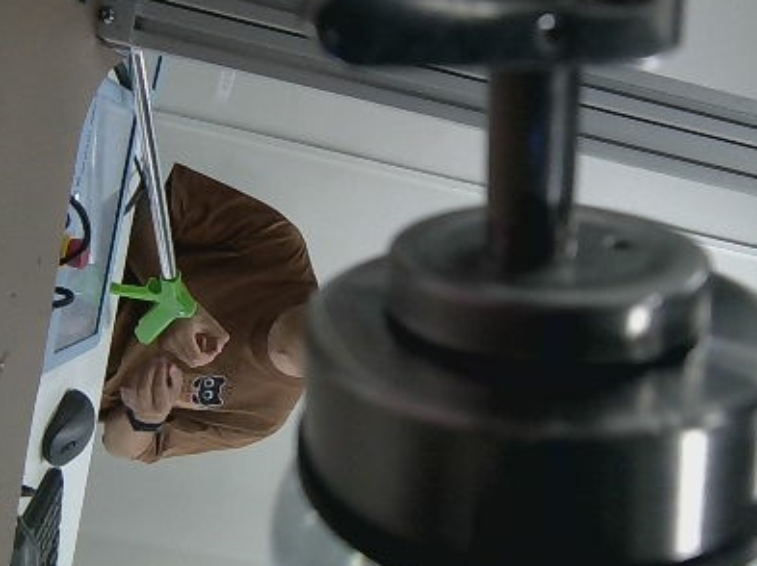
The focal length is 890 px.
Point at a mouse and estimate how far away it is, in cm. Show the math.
Pixel: (68, 432)
Endpoints: (52, 464), (86, 397)
Apparent size = sqrt((86 - 52)**2 + (464 - 397)**2) = 75 px
Physical size ~ 8.8 cm
Depth = focal length * physical size / apparent size = 890 * 8.8 / 75 = 104.4 cm
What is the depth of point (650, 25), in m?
0.204
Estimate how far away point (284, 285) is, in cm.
166.1
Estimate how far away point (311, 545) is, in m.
0.228
